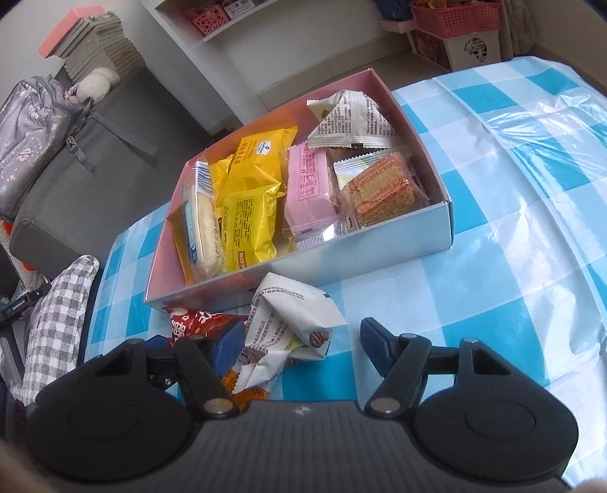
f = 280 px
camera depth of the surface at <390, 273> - 178 mm
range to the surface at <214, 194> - 259 mm
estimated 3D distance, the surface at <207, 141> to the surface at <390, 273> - 1104 mm
